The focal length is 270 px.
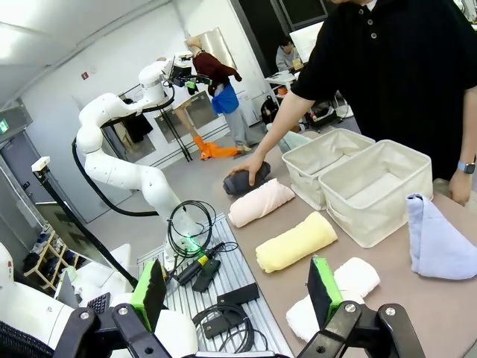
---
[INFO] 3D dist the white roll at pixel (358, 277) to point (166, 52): 4.22 meters
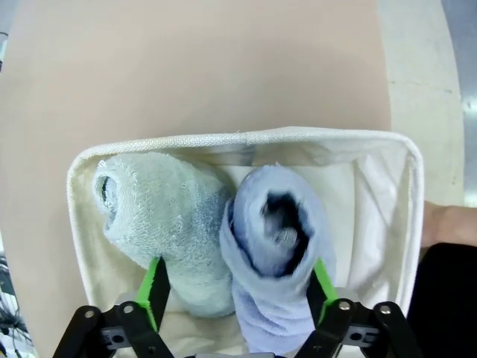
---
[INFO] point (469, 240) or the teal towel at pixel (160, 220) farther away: point (469, 240)
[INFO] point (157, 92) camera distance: 0.30 meters
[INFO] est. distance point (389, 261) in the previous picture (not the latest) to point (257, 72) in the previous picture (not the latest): 4.43 meters
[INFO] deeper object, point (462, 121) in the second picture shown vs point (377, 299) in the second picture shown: point (462, 121) in the second picture shown
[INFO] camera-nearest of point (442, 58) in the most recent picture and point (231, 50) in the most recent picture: point (231, 50) in the most recent picture
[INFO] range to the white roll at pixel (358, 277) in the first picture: 0.52 meters
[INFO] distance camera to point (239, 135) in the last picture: 0.18 meters
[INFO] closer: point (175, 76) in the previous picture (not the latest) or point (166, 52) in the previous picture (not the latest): point (175, 76) in the previous picture (not the latest)
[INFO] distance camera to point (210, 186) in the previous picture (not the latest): 3.23 meters
